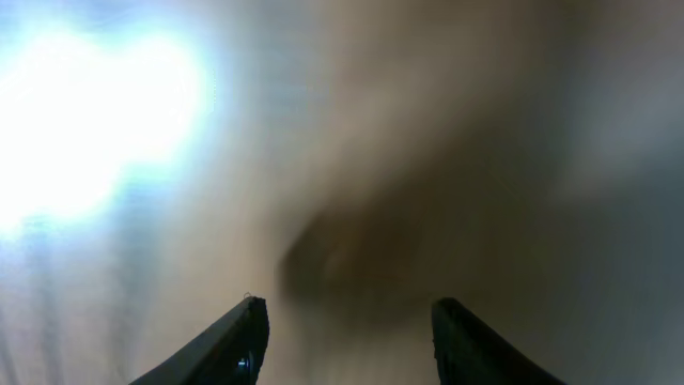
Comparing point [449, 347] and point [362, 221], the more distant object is point [362, 221].
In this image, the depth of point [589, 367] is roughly 14.4 cm.
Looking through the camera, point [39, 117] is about 8.2 cm away.
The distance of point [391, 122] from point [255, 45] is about 4.0 cm.
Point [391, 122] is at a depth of 9.5 cm.
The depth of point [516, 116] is 10.0 cm.
